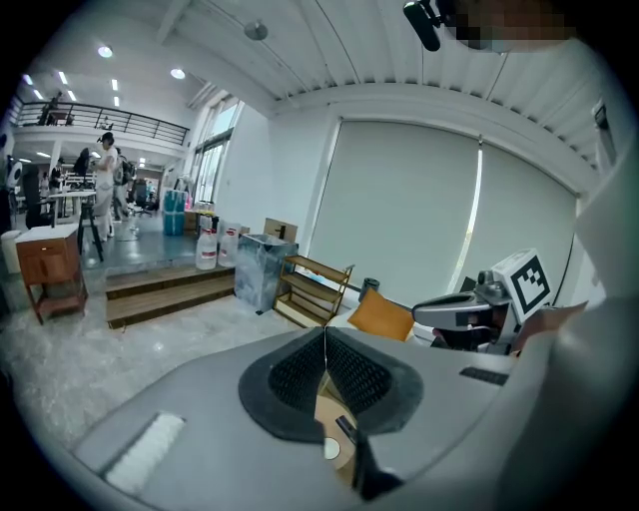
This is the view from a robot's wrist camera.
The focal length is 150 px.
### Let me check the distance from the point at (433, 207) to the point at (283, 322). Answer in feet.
6.7 ft

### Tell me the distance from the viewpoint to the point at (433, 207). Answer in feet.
4.4 ft

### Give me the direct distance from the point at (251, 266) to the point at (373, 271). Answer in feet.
4.5 ft

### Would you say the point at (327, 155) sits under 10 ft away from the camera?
Yes

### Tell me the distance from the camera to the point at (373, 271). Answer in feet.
5.6 ft

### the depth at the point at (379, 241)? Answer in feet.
5.4 ft

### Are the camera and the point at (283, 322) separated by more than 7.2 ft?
No

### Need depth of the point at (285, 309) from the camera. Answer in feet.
5.3 ft

